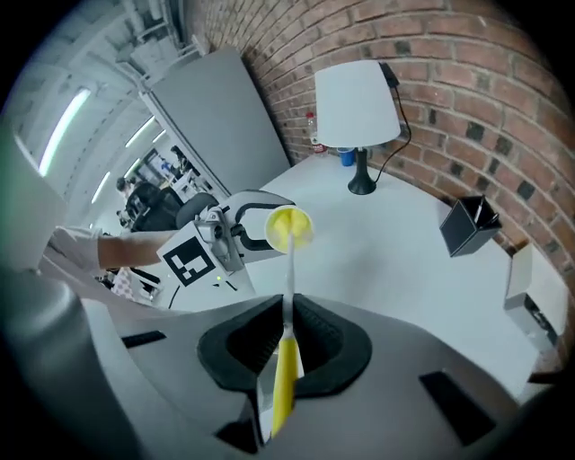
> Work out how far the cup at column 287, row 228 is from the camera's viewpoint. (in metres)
0.194 m.
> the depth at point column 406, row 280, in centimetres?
23.0 cm.
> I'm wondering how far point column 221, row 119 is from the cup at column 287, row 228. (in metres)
0.804 m.
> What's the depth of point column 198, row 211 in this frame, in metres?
1.028 m.
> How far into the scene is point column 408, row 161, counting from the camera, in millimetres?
325 mm.
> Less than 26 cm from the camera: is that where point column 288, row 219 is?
Yep.
